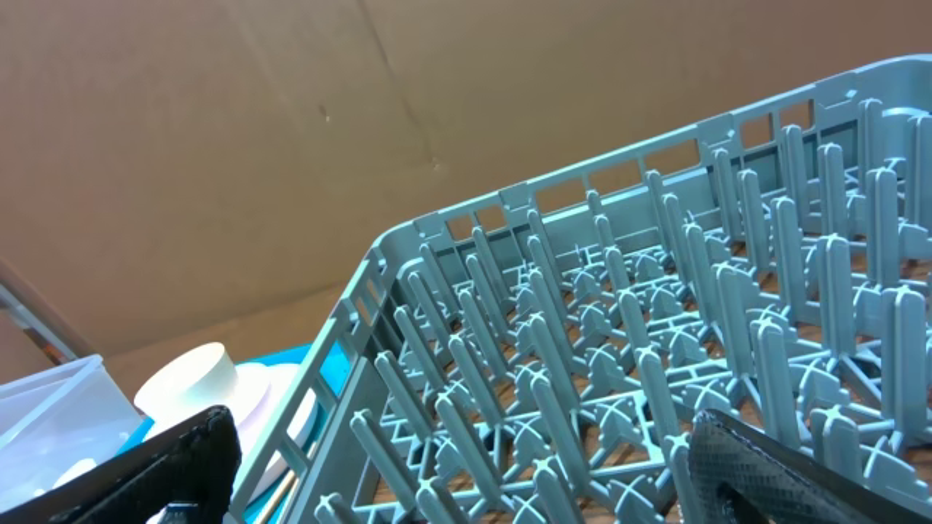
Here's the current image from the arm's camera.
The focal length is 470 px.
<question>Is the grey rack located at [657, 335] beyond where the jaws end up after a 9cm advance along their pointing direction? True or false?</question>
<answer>True</answer>
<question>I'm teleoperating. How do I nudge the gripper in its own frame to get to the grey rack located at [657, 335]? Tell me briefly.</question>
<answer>You'd move 5.3in to the right, 4.5in down and 8.2in forward.</answer>
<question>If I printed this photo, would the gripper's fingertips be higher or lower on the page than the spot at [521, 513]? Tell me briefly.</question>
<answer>The gripper's fingertips are higher in the photo.</answer>
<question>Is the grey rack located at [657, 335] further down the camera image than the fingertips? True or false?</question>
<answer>False.</answer>
